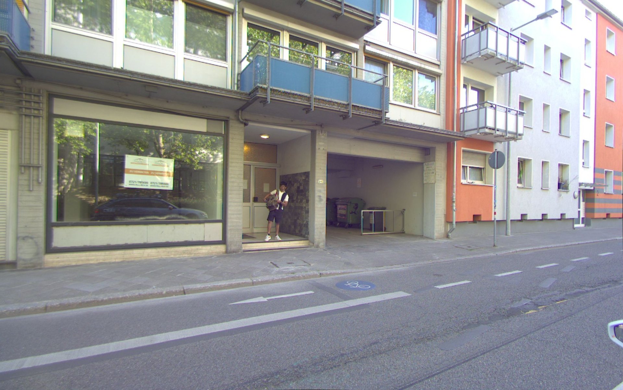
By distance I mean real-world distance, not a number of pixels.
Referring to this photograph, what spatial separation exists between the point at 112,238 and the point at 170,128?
8.83 feet

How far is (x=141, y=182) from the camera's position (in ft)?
23.9

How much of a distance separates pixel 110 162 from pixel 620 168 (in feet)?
103

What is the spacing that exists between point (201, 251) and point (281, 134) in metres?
4.34

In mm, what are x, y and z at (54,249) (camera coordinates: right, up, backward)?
(-5256, -1008, -6486)

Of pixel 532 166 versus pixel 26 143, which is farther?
pixel 532 166

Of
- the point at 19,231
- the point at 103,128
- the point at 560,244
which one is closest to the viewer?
the point at 19,231

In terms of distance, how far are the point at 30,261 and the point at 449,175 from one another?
12.4m

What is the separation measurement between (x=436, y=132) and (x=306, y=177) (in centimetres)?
478

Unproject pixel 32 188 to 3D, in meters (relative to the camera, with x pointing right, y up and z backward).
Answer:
(-5.49, 0.17, -6.23)

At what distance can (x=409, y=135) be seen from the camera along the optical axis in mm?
11312

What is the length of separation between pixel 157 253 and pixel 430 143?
386 inches

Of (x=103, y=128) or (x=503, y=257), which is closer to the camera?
(x=103, y=128)

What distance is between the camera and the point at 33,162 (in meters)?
6.22

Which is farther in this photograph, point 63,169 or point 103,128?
point 63,169

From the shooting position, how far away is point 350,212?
15.3 metres

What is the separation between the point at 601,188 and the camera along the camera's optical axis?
66.6 feet

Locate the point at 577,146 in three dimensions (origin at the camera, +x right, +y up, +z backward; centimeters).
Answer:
(1480, 273, -1795)

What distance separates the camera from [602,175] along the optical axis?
66.5 ft

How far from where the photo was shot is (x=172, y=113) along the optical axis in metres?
7.55

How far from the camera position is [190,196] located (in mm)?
12365

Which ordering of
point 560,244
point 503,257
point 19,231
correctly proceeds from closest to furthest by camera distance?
1. point 19,231
2. point 503,257
3. point 560,244

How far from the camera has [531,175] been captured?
50.7ft
